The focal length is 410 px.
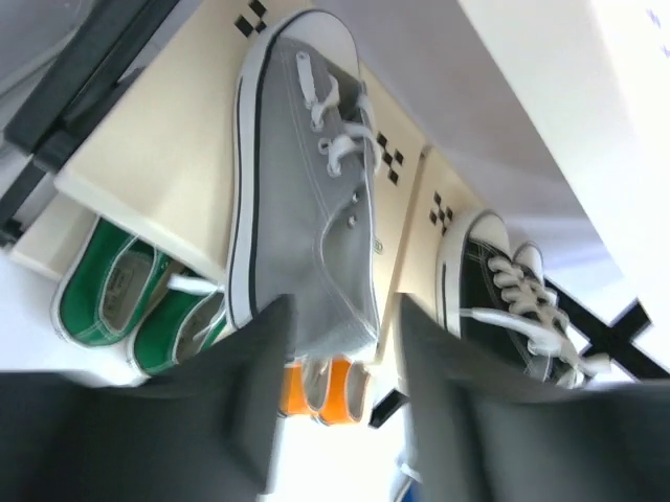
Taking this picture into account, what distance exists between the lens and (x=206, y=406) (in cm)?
6.2

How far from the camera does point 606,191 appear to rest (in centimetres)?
10.3

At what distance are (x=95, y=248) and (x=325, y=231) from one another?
0.757 feet

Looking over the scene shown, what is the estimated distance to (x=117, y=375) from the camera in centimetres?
39.1

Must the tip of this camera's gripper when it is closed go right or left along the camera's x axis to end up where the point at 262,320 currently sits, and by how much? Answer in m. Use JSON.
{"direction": "left", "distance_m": 0.023}

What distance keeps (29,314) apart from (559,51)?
427 mm

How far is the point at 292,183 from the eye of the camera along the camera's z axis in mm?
230

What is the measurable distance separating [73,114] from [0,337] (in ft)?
0.81

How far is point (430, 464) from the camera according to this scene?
9.1cm

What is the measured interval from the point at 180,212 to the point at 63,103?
7.3cm

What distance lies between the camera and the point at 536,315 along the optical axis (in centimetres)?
34.9

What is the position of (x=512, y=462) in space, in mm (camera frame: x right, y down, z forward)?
(23, 29, 55)

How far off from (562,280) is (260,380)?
0.58 metres

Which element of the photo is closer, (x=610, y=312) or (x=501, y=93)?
(x=501, y=93)

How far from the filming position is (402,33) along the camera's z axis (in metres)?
0.38

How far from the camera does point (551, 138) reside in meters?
0.10

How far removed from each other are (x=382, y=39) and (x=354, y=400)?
386 mm

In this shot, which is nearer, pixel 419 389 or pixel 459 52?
pixel 419 389

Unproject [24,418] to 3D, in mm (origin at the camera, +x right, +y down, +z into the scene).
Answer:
(-25, 13, 33)

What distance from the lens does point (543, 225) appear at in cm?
50.3

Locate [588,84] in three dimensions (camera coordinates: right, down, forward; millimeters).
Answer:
(51, -34, 83)

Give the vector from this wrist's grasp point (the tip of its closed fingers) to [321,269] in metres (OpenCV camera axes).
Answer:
(-0.010, -0.010, 0.063)

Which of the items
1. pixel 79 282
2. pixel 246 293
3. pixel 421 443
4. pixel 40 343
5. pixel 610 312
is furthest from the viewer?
pixel 610 312

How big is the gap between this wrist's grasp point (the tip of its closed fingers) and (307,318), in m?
0.06

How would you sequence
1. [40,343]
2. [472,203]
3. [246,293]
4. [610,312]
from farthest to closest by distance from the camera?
[610,312] > [472,203] > [40,343] > [246,293]

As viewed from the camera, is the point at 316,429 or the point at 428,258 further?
the point at 316,429

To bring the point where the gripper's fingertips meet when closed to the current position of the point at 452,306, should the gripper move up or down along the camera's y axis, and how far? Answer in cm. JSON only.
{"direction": "down", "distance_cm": 3.1}
